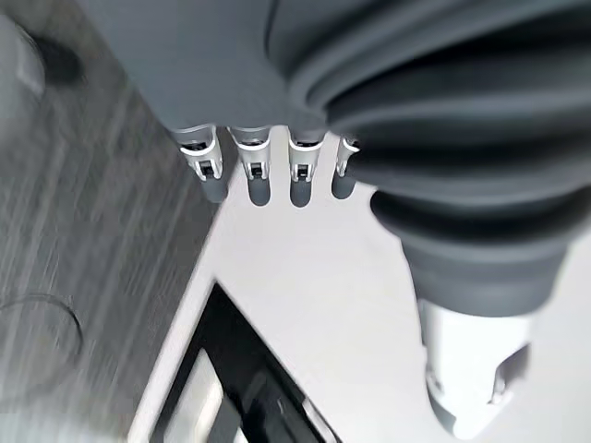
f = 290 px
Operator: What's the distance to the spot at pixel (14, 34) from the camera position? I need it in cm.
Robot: 42.1 centimeters
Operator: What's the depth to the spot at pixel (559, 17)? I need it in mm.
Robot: 37 millimeters
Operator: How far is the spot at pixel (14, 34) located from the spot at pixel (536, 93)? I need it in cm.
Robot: 66.2 centimeters
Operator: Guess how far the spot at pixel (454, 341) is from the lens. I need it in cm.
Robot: 14.5 centimeters
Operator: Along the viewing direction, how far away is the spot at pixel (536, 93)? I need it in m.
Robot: 0.040 meters
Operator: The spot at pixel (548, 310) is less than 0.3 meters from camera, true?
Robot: yes
